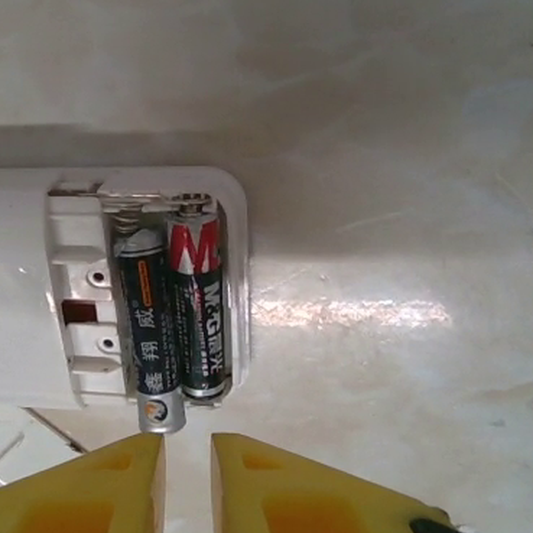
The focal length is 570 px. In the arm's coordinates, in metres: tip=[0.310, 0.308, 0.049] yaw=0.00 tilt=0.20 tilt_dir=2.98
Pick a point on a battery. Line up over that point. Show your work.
Battery: pixel (137, 253)
Spot straight below the gripper: (213, 365)
Gap right in the picture ≈ -0.014 m
Gap up in the picture ≈ 0.025 m
Picture right, in the arm's axes = (cos(yaw), sin(yaw)) = (cos(0.00), sin(0.00)) = (1.000, 0.000)
Picture up, in the arm's axes = (-sin(yaw), cos(yaw)) = (0.000, 1.000)
Move = gap right · picture right + gap up · picture up = -0.014 · (1.000, 0.000) + 0.025 · (0.000, 1.000) = (-0.014, 0.025) m
Target = tip + move = (0.310, 0.308) + (-0.014, 0.025) = (0.296, 0.333) m
Length of the move = √((-0.014)² + 0.025²) = 0.029 m
Lined up before moving (within 0.02 m)? 0.029 ≥ 0.02, so no
